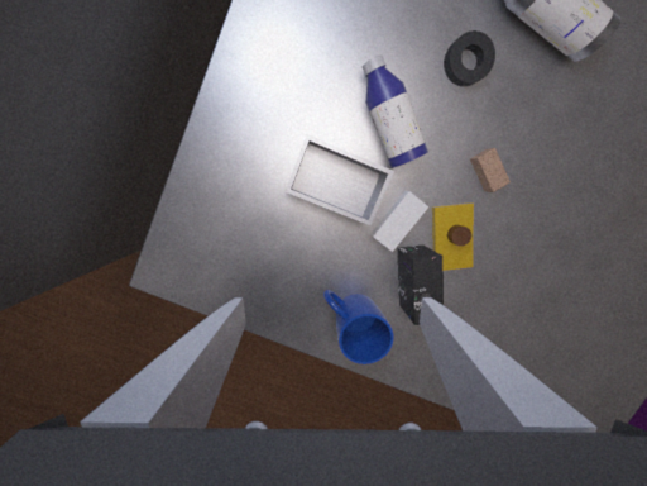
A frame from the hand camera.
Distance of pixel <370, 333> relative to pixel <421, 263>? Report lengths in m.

0.153 meters

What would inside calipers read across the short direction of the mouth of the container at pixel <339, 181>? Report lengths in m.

0.070 meters

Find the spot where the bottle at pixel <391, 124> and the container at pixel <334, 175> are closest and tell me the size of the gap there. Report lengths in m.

0.006 meters

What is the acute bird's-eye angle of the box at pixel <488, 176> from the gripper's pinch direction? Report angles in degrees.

59 deg

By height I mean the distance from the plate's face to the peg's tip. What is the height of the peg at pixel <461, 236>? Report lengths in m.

0.017 meters

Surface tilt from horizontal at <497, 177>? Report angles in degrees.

0 deg

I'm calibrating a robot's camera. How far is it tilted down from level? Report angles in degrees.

77 deg

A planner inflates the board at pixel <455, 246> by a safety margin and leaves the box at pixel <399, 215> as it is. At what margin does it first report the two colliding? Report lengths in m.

0.014 meters

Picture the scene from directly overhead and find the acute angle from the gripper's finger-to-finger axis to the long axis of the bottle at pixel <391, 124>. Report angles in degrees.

66 deg

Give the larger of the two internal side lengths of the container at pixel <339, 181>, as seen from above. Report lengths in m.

0.118 meters

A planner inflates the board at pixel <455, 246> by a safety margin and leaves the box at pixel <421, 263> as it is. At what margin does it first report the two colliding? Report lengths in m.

0.016 meters

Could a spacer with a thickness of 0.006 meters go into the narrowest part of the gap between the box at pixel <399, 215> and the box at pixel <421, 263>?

yep

